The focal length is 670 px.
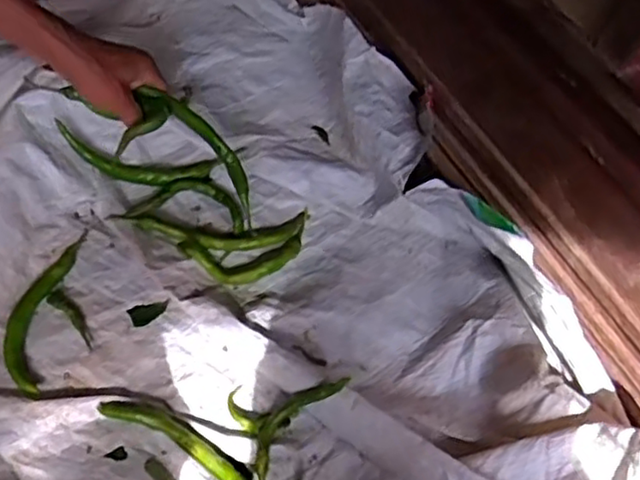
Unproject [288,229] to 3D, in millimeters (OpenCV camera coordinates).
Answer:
(-37, -13, 785)

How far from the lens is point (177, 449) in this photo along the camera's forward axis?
0.642m

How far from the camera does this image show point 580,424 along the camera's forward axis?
2.129 feet

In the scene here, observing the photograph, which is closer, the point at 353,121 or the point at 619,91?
the point at 619,91

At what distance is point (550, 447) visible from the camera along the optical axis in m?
0.645

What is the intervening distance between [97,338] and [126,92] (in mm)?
256

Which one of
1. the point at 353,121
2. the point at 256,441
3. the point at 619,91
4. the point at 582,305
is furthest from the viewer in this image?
the point at 353,121

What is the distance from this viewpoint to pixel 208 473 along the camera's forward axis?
62.6 cm

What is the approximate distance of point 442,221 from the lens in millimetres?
729

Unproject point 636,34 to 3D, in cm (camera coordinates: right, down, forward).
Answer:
(24.1, -15.7, 52.8)

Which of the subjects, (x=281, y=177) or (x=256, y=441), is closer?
(x=256, y=441)

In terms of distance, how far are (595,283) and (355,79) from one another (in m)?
0.355

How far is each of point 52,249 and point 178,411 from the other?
0.227m

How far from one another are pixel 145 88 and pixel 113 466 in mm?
383

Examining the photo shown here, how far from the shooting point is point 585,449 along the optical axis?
630mm

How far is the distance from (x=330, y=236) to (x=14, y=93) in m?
0.382

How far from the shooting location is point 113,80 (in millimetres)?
671

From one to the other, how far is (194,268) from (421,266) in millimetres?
258

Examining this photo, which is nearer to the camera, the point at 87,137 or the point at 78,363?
the point at 78,363

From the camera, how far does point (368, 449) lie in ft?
2.144

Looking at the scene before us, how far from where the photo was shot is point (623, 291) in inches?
26.53

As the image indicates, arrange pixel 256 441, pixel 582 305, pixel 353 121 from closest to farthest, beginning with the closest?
pixel 256 441 < pixel 582 305 < pixel 353 121

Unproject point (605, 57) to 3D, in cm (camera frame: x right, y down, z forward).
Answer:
(22.9, -14.7, 55.5)
